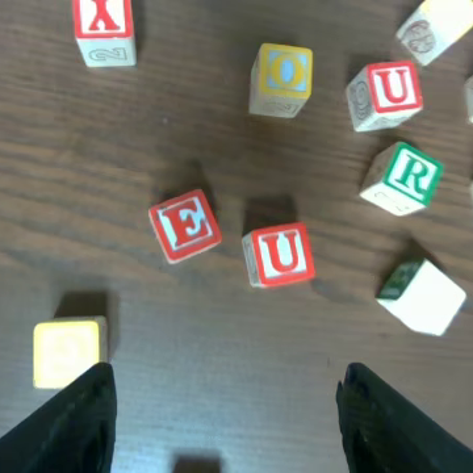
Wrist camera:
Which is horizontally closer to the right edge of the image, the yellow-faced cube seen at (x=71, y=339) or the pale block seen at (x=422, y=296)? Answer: the pale block
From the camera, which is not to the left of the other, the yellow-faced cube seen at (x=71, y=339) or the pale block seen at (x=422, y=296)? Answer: the pale block
